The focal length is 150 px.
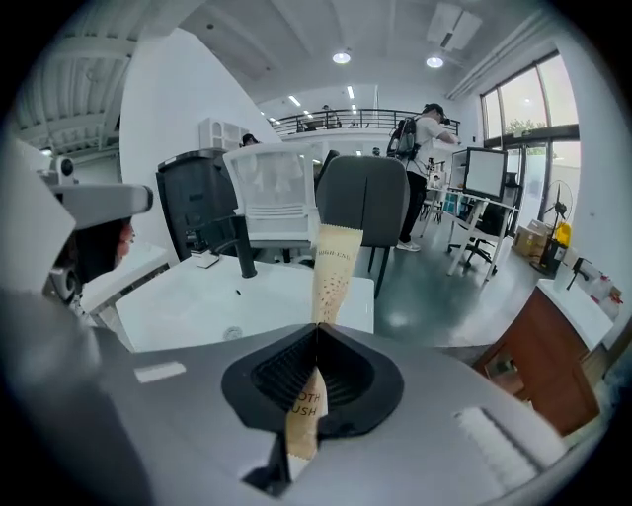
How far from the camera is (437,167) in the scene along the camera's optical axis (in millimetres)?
3932

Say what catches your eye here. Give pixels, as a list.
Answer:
- flat tan toothbrush packet (331,272)

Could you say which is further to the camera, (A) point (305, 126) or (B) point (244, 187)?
(A) point (305, 126)

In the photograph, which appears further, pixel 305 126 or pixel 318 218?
pixel 305 126

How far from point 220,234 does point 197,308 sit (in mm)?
847

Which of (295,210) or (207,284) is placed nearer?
(207,284)

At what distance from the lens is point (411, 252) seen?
1.542 metres

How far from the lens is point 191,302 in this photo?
0.999 ft

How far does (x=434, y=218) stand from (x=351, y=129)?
4127 mm

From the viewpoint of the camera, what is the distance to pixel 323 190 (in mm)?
616

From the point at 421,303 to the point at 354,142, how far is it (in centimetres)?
580.7

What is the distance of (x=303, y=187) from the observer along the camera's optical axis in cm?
70.4

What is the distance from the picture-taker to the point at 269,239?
0.781 metres

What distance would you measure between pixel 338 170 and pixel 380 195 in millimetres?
196

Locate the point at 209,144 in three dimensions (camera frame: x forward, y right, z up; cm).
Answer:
(161.5, -160.1, 155.6)

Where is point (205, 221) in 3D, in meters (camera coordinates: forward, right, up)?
(0.904, -0.807, 0.202)

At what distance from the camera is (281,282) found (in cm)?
38.4

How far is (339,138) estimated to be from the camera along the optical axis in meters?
4.673
